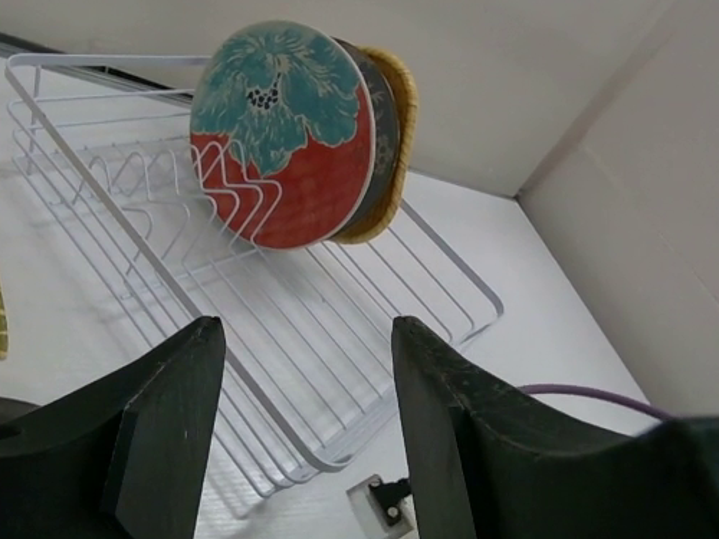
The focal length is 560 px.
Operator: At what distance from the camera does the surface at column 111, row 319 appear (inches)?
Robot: I'd estimate 18 inches.
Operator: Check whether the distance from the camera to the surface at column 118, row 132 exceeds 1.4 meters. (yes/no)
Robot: No
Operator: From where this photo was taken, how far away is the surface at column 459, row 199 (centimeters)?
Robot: Its depth is about 96 centimeters.
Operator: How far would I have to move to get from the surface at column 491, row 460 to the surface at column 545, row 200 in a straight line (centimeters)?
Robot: Around 109 centimeters.
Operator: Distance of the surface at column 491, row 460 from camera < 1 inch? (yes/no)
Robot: No
